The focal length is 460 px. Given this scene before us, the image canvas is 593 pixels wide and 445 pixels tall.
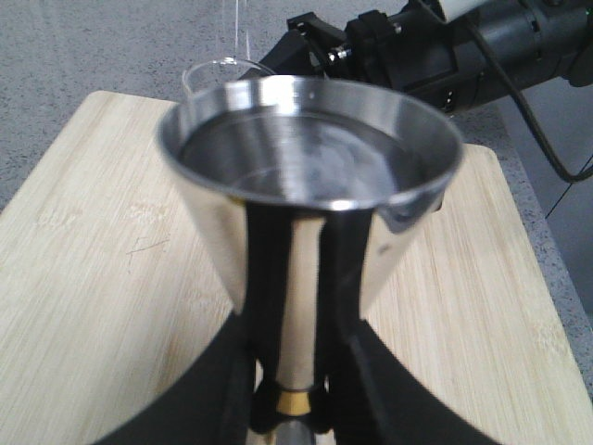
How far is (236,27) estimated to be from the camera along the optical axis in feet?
1.441

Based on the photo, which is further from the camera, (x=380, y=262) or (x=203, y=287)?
(x=203, y=287)

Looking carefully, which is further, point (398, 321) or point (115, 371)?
point (398, 321)

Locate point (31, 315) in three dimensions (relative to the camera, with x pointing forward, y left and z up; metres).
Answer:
(0.189, 0.109, -0.046)

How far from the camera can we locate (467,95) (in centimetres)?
24.5

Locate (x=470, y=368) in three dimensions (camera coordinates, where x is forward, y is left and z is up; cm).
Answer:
(19.9, -7.5, -7.1)

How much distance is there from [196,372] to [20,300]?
150 millimetres

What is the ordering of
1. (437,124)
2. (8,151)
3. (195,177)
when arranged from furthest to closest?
(8,151) → (437,124) → (195,177)

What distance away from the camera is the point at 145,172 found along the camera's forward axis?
257 mm

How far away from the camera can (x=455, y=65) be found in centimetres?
22.9

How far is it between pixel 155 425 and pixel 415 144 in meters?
0.067

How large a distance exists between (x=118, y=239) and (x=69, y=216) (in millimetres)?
29

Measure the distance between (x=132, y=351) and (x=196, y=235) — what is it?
0.214ft

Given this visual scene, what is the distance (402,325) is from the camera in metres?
0.209

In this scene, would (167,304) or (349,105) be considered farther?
(167,304)

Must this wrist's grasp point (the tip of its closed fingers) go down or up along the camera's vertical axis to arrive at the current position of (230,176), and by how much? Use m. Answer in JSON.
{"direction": "up", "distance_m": 0.038}

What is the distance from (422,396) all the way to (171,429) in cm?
4.0

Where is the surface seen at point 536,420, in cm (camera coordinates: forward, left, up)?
(18.6, -9.7, -8.7)

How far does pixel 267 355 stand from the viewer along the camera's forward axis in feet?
0.277

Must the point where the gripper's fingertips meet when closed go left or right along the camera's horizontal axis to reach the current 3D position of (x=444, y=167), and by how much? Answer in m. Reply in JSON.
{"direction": "right", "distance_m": 0.026}

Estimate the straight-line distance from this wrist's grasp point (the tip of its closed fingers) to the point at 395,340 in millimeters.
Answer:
101

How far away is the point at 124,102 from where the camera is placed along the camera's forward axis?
301 mm

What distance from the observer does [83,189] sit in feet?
0.794

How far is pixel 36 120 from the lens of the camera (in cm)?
30.5

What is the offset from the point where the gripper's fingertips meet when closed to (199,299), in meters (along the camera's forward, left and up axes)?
(0.088, 0.043, -0.010)

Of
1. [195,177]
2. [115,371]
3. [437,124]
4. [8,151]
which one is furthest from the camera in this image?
[8,151]

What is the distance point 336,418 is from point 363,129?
0.185 feet
